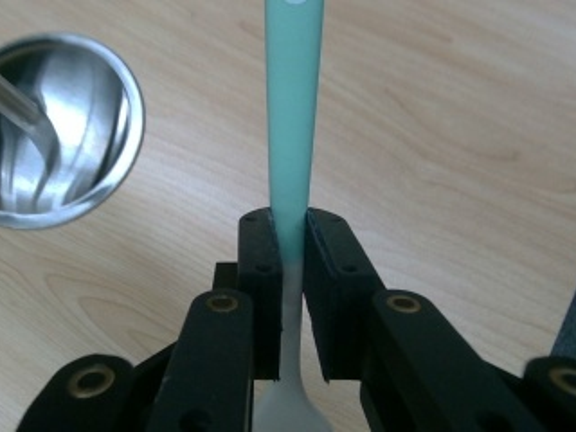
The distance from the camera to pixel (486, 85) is 28.3 cm.
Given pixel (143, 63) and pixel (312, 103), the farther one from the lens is pixel (143, 63).
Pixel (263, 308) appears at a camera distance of 7.7 cm.
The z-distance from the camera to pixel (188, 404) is 4.8 cm.
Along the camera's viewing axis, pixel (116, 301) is 24.1 cm out.
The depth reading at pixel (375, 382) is 7.4 cm.
